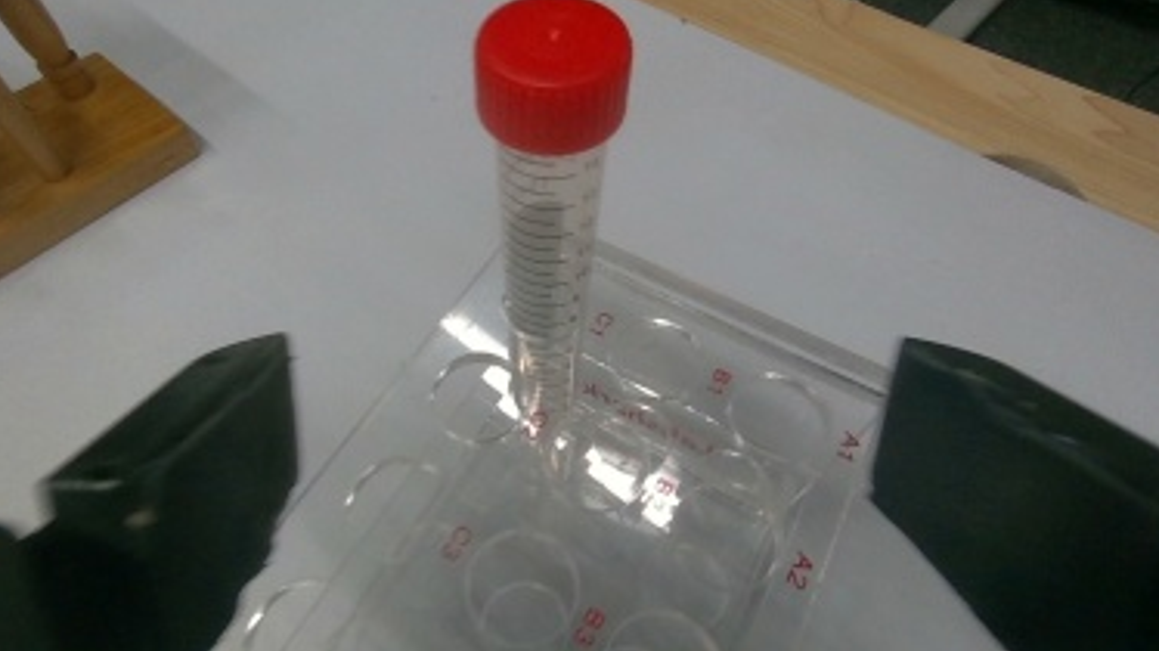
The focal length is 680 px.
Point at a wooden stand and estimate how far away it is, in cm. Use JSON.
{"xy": [119, 137], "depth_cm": 24.3}
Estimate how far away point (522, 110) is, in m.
0.085
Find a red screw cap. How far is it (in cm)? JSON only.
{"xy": [553, 38], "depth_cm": 8.5}
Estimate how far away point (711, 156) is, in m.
0.252
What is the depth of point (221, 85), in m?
0.282
